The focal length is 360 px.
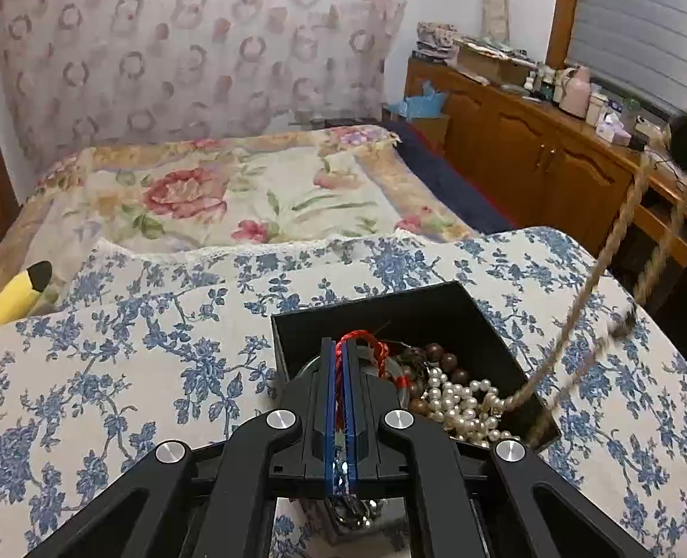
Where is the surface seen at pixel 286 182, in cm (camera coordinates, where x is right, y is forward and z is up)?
(-16.5, 100.3, 28.2)

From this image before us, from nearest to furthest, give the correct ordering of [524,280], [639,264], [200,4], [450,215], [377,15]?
1. [524,280]
2. [450,215]
3. [639,264]
4. [200,4]
5. [377,15]

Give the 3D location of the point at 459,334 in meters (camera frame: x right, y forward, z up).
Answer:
(0.080, 0.236, -0.039)

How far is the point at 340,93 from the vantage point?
188.0 cm

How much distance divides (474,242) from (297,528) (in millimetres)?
320

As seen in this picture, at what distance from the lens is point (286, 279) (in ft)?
0.994

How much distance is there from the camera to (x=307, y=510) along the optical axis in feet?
0.555

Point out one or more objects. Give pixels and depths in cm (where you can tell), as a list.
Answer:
- flowered quilt (224, 197): 91.2 cm
- black open box (374, 319): 22.6 cm
- blue-flowered cloth (120, 376): 21.4 cm
- necklace (611, 249)

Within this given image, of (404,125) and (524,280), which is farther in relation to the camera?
(404,125)

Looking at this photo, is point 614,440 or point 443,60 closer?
point 614,440

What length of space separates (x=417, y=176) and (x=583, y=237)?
737mm

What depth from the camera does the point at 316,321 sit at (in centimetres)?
21.1

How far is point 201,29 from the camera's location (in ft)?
4.480

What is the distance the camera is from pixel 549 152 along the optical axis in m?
1.221

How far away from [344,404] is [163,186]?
1050 millimetres

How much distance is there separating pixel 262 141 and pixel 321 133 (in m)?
0.236

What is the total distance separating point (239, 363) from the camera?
0.238m

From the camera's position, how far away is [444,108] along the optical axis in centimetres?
173.2
